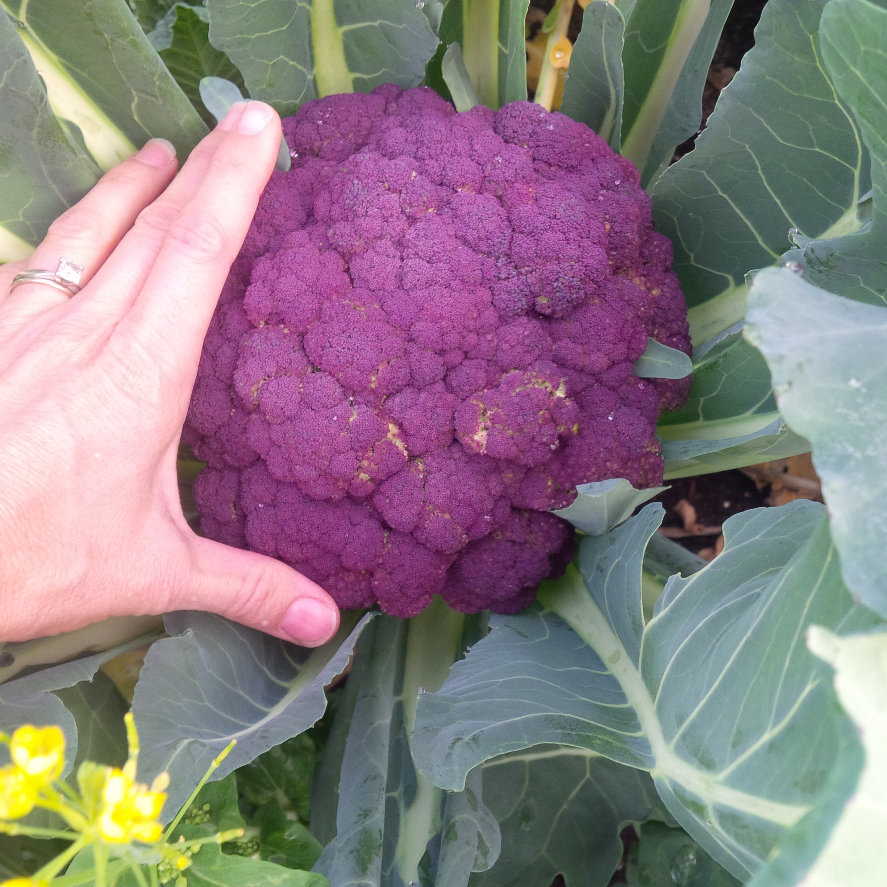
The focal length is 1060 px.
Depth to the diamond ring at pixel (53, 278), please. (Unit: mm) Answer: It's about 300 millimetres away.
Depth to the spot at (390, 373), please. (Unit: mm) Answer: It's about 301 millimetres away.
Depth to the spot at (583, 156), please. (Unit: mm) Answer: It's about 318 millimetres away.
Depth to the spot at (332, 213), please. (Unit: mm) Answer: It's about 310 millimetres away.
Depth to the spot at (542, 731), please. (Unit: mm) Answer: It's about 271 millimetres away.
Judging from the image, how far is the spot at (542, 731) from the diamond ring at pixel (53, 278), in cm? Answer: Approximately 18.4 centimetres.
